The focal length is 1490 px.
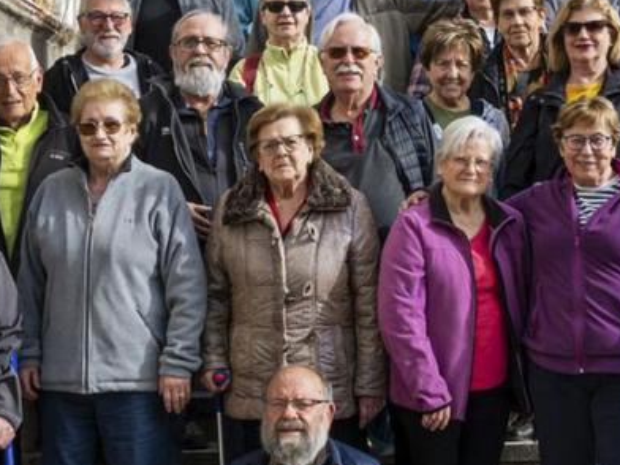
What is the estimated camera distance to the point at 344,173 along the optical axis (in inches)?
197

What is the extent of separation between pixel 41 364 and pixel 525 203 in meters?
1.59

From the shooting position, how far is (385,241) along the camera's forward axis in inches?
186

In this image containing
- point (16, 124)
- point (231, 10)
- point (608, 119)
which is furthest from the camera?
point (231, 10)

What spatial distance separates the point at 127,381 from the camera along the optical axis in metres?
4.54

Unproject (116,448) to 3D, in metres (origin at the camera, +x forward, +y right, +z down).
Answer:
(4.60, -0.59, 0.66)

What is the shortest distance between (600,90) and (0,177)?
6.81ft

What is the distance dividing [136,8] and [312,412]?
2607 millimetres

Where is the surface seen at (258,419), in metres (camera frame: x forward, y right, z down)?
(4.58, -0.16, 0.57)

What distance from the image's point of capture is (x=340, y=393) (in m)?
4.58

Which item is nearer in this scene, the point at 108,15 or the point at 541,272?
the point at 541,272

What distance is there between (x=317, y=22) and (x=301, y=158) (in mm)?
1629

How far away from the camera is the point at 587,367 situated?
172 inches

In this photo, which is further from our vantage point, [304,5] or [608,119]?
[304,5]

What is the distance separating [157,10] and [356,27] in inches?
56.1

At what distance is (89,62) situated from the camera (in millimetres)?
5571

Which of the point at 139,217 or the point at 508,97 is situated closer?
the point at 139,217

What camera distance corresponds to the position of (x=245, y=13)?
21.3 feet

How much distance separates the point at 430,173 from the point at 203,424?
1.45m

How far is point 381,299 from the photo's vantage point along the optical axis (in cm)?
450

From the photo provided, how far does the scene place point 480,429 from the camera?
4.56 meters

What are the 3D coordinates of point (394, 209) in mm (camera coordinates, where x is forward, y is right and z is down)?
(4966, 282, -76)

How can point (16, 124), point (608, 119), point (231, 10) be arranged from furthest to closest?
point (231, 10), point (16, 124), point (608, 119)
